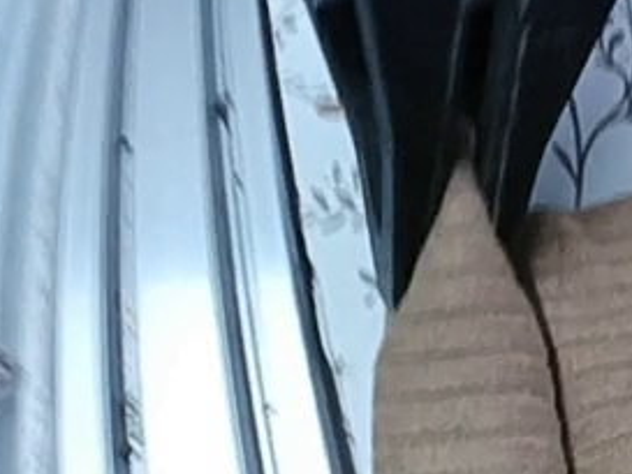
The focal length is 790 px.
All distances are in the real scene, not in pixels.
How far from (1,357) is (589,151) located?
0.477ft

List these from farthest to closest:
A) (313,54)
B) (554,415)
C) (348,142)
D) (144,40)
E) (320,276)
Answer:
1. (144,40)
2. (313,54)
3. (348,142)
4. (320,276)
5. (554,415)

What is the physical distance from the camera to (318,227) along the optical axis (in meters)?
0.18

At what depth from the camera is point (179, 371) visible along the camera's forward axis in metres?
0.17

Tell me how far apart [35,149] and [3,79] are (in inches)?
1.54

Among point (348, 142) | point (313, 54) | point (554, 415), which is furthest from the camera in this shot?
point (313, 54)

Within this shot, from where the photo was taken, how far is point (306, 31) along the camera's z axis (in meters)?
0.22

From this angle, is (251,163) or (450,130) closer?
(450,130)

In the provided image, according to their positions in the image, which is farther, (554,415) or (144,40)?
(144,40)

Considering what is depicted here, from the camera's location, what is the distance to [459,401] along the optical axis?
119 mm

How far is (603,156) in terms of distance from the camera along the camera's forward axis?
0.17m

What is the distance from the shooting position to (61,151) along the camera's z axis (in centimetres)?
21.3

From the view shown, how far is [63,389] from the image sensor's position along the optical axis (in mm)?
171

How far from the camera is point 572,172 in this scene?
0.17 m

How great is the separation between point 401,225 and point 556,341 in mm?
35

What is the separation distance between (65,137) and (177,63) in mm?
39

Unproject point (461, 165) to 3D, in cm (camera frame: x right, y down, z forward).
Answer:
(2.5, -1.2, 13.4)

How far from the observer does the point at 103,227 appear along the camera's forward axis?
0.642ft

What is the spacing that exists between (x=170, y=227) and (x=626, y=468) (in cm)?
11.9

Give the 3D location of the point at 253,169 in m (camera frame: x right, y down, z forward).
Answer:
(-0.016, -0.016, 0.196)

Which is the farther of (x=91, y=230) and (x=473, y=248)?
(x=91, y=230)

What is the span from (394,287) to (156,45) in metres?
0.13

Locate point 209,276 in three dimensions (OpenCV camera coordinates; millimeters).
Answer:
(-24, 9, 181)
